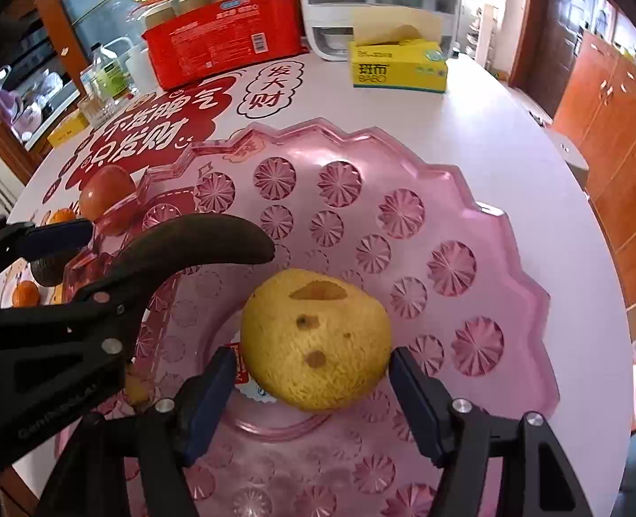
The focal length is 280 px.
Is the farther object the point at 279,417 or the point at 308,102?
the point at 308,102

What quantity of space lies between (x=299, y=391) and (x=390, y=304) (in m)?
0.083

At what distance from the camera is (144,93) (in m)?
0.460

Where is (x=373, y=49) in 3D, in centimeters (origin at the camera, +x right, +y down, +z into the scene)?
(7.6, -28.6, 28.5)

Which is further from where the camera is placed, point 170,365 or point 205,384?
point 170,365

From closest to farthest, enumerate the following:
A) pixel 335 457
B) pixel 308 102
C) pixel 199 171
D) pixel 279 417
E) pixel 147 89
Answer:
pixel 335 457 < pixel 279 417 < pixel 199 171 < pixel 308 102 < pixel 147 89

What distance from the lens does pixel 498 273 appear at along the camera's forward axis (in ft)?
0.365

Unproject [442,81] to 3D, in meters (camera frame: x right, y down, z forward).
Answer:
(0.171, -0.248, 0.290)

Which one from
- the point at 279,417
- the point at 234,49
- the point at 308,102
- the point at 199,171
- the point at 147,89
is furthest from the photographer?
the point at 147,89

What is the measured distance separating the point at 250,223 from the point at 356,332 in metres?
0.101

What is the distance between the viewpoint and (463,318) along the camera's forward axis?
0.121m

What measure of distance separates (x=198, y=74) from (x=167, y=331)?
19.02 inches

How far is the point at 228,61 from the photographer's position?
1.293ft

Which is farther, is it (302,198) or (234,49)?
(234,49)

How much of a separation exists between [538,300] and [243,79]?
1.614ft

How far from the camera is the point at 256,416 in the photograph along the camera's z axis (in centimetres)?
13.9

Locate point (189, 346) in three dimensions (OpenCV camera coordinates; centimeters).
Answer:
(-8.7, 5.8, 16.3)

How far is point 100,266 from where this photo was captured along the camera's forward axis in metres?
0.141

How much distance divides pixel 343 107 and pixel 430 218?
8.78 inches

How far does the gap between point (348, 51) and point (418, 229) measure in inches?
13.03

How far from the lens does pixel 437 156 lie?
0.784 feet

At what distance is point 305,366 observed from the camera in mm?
88

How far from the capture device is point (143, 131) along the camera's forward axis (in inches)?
13.40
